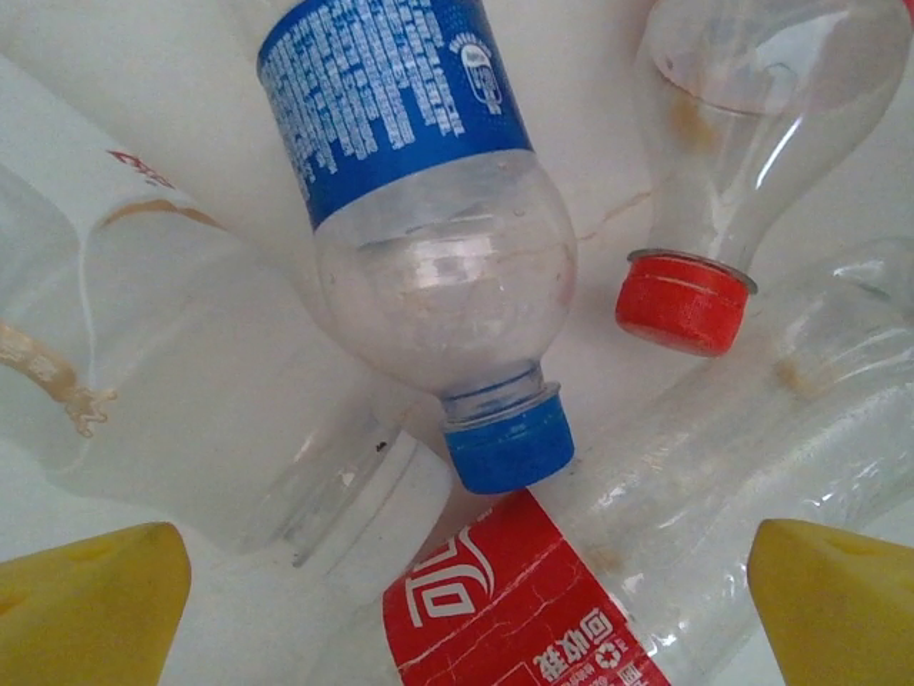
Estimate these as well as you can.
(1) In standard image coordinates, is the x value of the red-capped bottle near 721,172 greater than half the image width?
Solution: yes
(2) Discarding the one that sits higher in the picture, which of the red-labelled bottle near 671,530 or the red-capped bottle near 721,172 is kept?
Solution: the red-labelled bottle
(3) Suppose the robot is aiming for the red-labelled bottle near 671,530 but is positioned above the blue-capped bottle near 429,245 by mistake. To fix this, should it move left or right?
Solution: right
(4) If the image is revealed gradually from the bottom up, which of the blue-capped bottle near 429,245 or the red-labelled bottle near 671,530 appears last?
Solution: the blue-capped bottle
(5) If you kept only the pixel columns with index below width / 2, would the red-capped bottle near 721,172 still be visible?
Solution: no
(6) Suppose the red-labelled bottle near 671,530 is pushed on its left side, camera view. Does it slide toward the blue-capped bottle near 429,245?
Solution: no
